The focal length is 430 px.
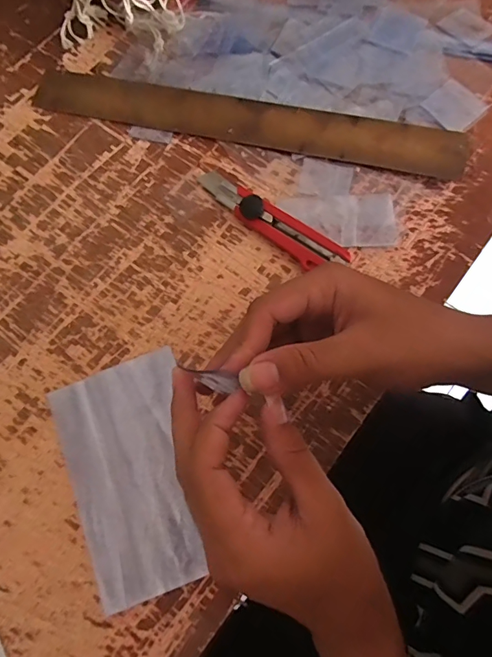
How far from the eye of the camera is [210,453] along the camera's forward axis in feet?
0.72

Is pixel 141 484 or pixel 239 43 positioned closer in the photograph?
pixel 141 484

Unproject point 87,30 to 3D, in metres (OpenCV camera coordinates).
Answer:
(-0.177, -0.334, 0.482)

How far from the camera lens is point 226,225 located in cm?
40.2

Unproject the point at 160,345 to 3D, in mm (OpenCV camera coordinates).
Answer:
(-72, 14, 368)

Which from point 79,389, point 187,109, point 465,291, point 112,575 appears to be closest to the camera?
point 112,575

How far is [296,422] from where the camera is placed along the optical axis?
0.34 metres

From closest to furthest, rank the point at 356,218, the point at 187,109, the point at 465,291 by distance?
the point at 356,218 → the point at 187,109 → the point at 465,291

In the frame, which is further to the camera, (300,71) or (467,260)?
(300,71)

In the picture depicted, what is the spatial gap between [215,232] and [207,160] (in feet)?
0.27

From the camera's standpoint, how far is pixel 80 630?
0.30 meters

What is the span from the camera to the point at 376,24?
45.4 cm

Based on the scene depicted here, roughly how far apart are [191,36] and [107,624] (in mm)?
553

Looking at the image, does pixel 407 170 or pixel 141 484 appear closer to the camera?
pixel 141 484

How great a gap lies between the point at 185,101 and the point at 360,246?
23.4cm

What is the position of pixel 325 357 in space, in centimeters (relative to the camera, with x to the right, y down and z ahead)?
(4.3, 1.5, 23.2)

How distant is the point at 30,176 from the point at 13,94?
0.11 meters

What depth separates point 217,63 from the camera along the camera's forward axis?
1.465 feet

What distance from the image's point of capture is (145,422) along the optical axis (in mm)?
345

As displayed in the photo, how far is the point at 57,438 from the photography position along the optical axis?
347 millimetres

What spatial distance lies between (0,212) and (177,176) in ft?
0.57

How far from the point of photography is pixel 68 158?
0.44 metres

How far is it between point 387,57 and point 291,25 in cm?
10.8
